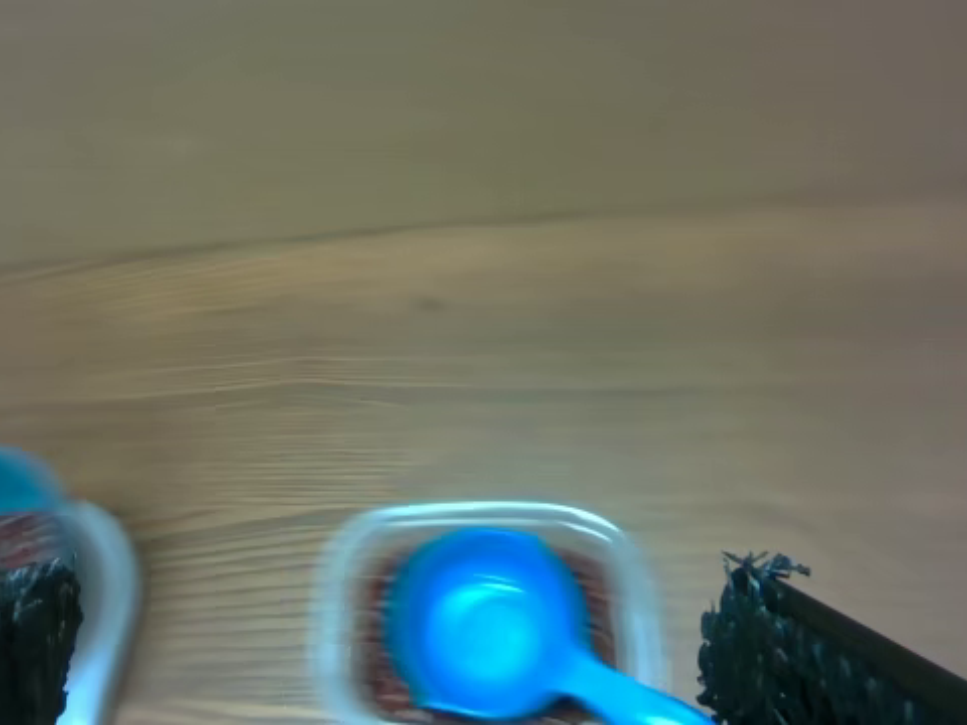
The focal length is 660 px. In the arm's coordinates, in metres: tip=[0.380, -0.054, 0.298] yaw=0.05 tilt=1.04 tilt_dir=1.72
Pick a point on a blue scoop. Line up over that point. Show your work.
Blue scoop: pixel (486, 631)
Where the gripper would land: below the image
Error right in the image ~ 0.001 m
Error up in the image ~ 0.050 m
Image right, in the arm's axes = (cos(yaw), sin(yaw)) = (cos(0.05), sin(0.05)) = (0.999, 0.050)
Image up, in the arm's axes = (-sin(yaw), cos(yaw)) = (-0.050, 0.999)
Move = error right * image right + error up * image up = 0.001 * (0.999, 0.050) + 0.050 * (-0.050, 0.999) = (-0.002, 0.050) m
Goal = tip + move = (0.380, -0.054) + (-0.002, 0.050) = (0.378, -0.004) m
Distance to move = sqrt((-0.002)**2 + 0.050**2) = 0.050 m
Lined up before moving (within 0.02 m)? 0.050 >= 0.02, so no
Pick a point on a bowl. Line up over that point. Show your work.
Bowl: pixel (383, 532)
Where the gripper would land: below the image
Error right in the image ~ -0.050 m
Error up in the image ~ 0.097 m
Image right, in the arm's axes = (cos(yaw), sin(yaw)) = (cos(0.05), sin(0.05)) = (0.999, 0.050)
Image up, in the arm's axes = (-sin(yaw), cos(yaw)) = (-0.050, 0.999)
Move = error right * image right + error up * image up = -0.050 * (0.999, 0.050) + 0.097 * (-0.050, 0.999) = (-0.055, 0.094) m
Goal = tip + move = (0.380, -0.054) + (-0.055, 0.094) = (0.325, 0.040) m
Distance to move = sqrt((-0.055)**2 + 0.094**2) = 0.109 m
Lined up before moving (within 0.02 m)? 0.109 >= 0.02, so no
